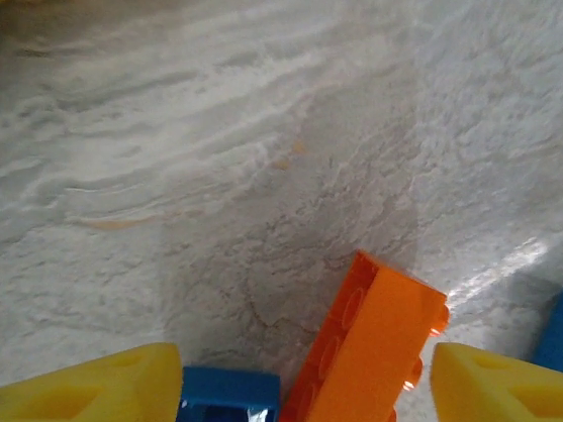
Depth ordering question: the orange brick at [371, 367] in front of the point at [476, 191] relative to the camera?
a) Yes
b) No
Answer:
a
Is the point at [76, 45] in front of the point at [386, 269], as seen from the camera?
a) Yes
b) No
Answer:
b
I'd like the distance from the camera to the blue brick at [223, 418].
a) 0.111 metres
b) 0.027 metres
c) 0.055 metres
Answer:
a
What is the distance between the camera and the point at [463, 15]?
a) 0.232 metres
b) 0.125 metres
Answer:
b
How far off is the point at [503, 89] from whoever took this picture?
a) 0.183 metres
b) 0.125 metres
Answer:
b
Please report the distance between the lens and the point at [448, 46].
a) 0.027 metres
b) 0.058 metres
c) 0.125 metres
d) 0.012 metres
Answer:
c
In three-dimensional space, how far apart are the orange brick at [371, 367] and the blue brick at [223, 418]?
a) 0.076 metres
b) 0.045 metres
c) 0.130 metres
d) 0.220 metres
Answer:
b
